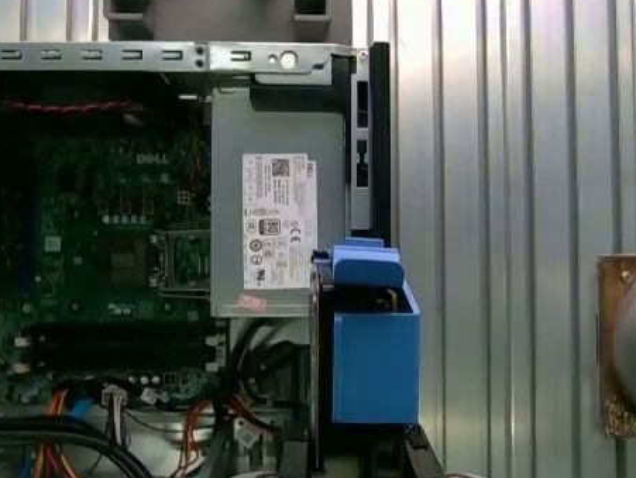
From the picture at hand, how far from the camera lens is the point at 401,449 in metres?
0.134

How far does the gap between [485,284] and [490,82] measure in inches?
6.95

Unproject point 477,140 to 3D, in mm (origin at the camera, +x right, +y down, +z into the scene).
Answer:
(139, -86, 483)

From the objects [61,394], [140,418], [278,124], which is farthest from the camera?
[140,418]

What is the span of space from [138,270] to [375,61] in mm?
263

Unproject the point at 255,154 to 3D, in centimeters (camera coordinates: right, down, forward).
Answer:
(-3.6, -4.9, 32.0)

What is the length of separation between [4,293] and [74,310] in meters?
0.054

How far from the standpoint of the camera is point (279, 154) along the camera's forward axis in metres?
0.321

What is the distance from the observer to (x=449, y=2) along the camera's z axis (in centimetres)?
48.0

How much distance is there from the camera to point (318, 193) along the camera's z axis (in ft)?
1.053

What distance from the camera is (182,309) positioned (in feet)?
1.502

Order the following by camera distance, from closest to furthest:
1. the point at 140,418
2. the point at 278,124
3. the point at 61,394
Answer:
the point at 278,124 < the point at 61,394 < the point at 140,418

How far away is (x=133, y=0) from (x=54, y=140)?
0.131m

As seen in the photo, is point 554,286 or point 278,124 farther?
point 554,286

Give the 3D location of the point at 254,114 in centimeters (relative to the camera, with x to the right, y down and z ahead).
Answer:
(-3.7, -7.2, 32.0)

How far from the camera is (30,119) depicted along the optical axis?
333mm

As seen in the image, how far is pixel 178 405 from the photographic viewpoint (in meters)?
0.456

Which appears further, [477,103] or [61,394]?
[477,103]

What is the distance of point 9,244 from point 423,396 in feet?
1.165

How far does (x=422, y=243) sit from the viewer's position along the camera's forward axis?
1.584 feet

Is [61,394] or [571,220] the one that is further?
[571,220]

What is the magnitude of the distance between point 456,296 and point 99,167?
31.9cm

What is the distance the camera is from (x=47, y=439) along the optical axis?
0.393 m
